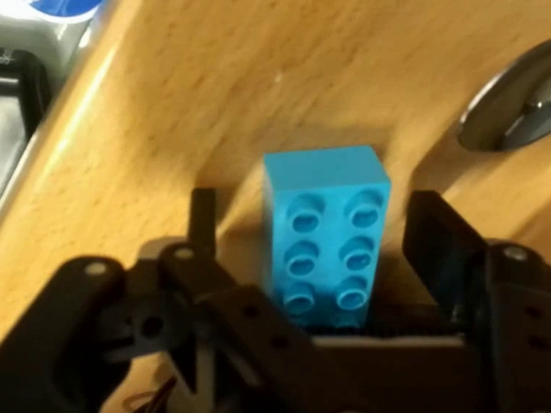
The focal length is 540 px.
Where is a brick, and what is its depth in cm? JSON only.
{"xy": [327, 245], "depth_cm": 15.1}
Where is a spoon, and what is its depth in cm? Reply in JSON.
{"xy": [541, 94], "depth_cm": 14.1}
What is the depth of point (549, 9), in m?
0.14
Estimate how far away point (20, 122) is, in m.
0.26
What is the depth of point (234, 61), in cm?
14.0
